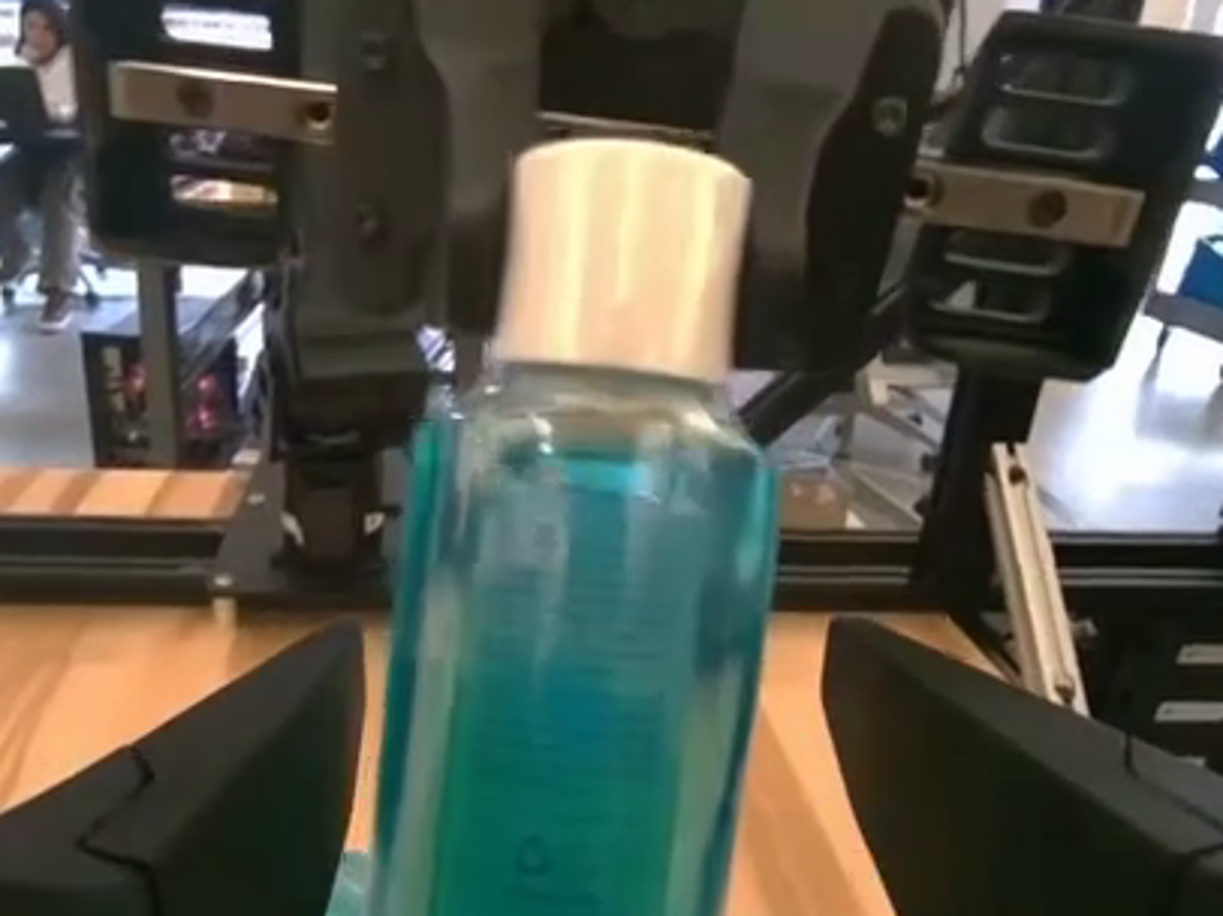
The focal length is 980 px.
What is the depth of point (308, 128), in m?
0.165
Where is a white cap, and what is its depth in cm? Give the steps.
Location: (628, 206)
Edge pixels: (509, 243), (737, 270)
Size in the image = sqrt((737 - 509)^2 + (270 - 243)^2) = 230 px
Real size ≈ 2.1 cm
Distance from the camera = focal length * real size / size in the image = 980 * 2.1 / 230 = 8.9 cm
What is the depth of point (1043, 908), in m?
0.071
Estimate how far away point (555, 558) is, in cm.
8.2
